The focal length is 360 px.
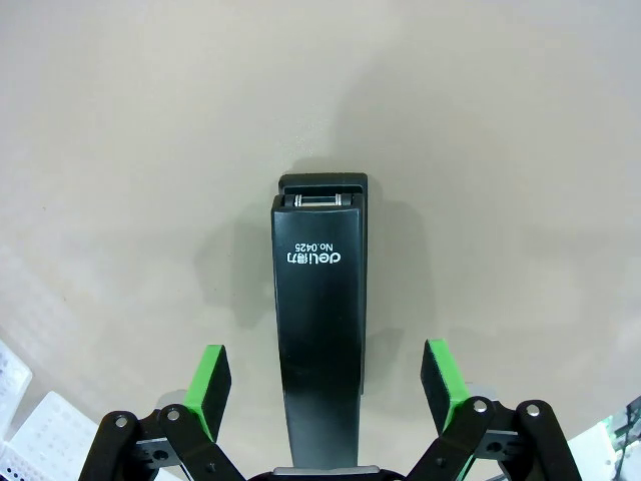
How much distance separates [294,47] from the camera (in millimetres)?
111

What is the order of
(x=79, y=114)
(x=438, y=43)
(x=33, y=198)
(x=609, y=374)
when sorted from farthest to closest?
(x=609, y=374), (x=33, y=198), (x=79, y=114), (x=438, y=43)

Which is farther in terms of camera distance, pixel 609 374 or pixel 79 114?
pixel 609 374

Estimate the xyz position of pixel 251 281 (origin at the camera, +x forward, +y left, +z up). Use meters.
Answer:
(0.160, 0.031, -0.015)

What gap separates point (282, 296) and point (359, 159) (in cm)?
5.6

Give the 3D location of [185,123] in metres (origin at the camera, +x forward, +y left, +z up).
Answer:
(0.127, 0.052, 0.047)

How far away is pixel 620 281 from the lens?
143 millimetres

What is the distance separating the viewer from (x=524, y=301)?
0.154m

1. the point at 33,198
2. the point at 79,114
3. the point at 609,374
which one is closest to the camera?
the point at 79,114

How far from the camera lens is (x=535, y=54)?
0.334 ft

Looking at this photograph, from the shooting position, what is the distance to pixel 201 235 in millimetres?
151

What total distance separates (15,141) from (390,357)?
8.88 inches

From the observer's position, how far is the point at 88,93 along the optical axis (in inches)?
4.78

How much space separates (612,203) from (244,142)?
0.526ft

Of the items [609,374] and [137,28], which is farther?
[609,374]

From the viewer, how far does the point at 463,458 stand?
0.244ft

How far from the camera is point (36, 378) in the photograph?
24.0 cm

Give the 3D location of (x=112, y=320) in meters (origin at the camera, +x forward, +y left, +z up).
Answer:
(0.184, 0.121, -0.042)

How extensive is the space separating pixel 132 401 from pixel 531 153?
0.285 metres

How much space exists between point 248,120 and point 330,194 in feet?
0.138

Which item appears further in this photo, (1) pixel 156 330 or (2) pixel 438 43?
(1) pixel 156 330

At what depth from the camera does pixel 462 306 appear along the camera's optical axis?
158 millimetres

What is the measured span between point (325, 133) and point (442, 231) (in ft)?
0.198
